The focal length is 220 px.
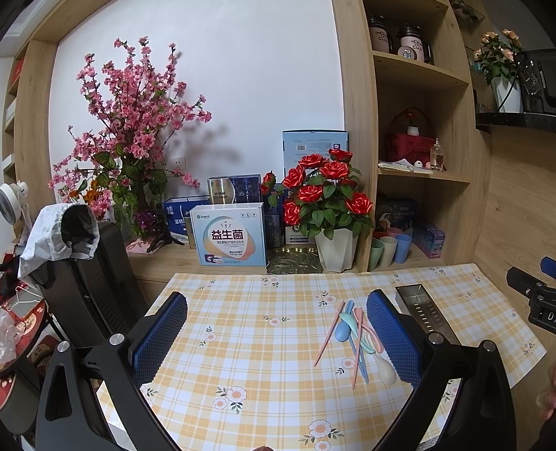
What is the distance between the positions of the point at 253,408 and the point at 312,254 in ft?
2.191

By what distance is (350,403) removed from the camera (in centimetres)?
29.9

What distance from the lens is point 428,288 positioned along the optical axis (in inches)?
23.31

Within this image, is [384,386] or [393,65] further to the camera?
[393,65]

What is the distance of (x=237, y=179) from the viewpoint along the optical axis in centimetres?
84.5

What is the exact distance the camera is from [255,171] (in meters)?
1.010

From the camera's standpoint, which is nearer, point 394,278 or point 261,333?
point 261,333

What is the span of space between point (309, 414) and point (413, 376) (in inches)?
14.31

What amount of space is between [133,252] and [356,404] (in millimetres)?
1133

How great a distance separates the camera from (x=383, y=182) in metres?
0.952

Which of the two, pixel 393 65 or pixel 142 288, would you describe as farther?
pixel 142 288

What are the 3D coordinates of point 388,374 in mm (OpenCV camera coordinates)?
(232, 308, 345)

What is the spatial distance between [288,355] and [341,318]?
0.161m

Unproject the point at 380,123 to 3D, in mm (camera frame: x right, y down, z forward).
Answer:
(459, -456, 847)

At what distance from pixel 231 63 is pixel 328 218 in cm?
84.7

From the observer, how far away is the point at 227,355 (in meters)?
0.430

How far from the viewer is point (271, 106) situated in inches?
35.10

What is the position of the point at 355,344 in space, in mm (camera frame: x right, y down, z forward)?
(179, 274, 440)

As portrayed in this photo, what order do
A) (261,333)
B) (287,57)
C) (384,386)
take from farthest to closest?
1. (287,57)
2. (261,333)
3. (384,386)

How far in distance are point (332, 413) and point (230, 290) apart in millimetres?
475

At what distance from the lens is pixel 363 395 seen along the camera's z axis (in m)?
0.310

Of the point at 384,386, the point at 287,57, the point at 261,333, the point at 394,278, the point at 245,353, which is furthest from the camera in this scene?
the point at 287,57

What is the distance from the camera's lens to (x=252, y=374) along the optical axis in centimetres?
38.1
